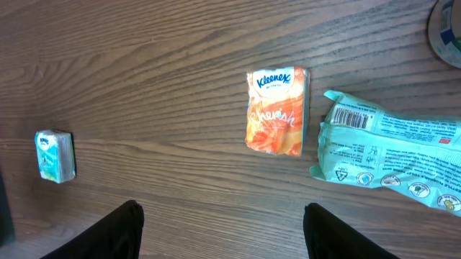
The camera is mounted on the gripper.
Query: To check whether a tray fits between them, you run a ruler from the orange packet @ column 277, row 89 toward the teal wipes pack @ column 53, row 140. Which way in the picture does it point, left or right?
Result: Left.
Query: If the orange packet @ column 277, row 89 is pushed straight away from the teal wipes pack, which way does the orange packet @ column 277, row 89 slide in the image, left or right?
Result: Right.
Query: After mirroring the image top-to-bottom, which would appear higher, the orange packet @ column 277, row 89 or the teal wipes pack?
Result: The teal wipes pack.
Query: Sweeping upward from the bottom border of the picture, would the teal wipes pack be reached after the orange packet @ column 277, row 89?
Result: No.
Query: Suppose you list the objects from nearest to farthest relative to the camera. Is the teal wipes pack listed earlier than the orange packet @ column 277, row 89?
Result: No.
